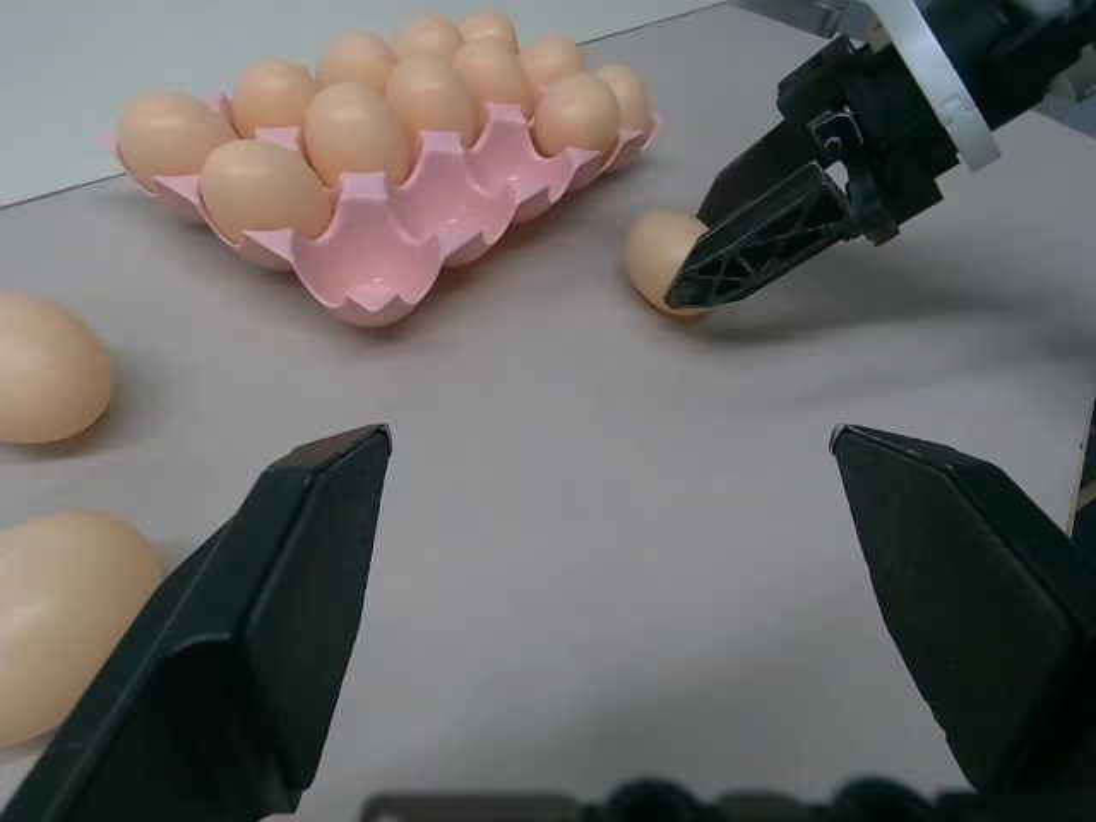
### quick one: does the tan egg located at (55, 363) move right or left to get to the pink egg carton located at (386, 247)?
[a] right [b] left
a

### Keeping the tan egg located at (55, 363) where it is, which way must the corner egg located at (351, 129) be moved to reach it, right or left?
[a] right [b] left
b

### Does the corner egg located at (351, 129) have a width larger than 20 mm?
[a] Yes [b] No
a

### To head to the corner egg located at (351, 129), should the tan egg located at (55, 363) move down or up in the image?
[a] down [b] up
b

